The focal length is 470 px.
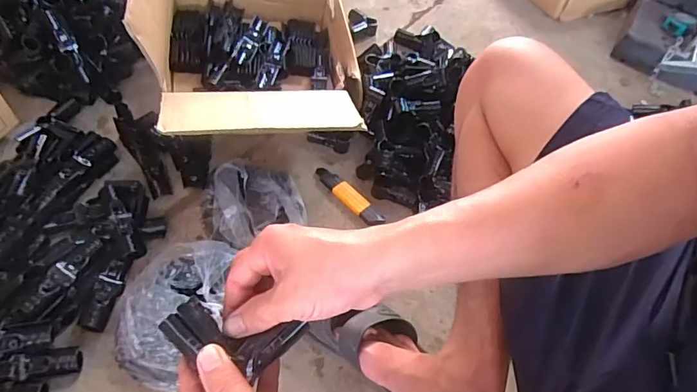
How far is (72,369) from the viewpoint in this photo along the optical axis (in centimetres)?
60.3

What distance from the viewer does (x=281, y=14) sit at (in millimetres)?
1008

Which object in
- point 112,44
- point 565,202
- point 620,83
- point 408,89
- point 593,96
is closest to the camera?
point 565,202

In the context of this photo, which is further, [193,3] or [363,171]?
[193,3]

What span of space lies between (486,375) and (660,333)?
0.188 m

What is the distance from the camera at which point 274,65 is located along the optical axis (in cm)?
91.2

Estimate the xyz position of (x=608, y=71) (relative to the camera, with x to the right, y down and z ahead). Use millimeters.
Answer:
(651, -312, 1177)

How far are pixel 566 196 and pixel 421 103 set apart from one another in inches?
21.33

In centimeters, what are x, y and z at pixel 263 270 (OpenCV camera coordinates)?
(-6.6, 5.7, 36.2)

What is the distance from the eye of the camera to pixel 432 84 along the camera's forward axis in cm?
84.6

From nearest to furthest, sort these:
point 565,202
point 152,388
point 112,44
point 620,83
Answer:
point 565,202, point 152,388, point 112,44, point 620,83

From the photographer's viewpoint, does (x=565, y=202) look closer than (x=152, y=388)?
Yes

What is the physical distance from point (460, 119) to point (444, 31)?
707 millimetres

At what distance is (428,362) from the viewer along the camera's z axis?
1.789ft

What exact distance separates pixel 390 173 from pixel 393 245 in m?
0.500

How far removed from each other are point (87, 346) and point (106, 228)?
175 mm

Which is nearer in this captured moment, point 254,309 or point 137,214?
point 254,309

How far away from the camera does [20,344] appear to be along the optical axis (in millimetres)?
590

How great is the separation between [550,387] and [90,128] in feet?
2.798

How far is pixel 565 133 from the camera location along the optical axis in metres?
0.482

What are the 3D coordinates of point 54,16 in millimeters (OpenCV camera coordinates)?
(-553, -338, 883)

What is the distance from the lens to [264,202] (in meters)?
0.779

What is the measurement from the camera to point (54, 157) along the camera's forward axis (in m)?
0.790
